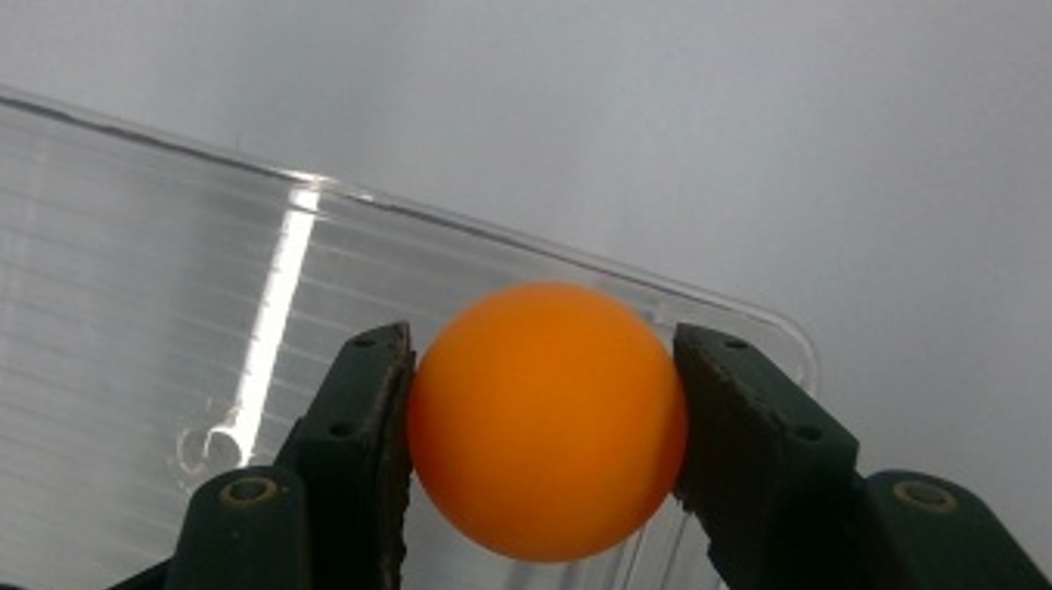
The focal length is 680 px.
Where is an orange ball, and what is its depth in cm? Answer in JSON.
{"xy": [544, 411], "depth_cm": 7.5}
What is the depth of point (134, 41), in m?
0.20
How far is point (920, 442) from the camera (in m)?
0.19
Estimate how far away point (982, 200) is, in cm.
18.2
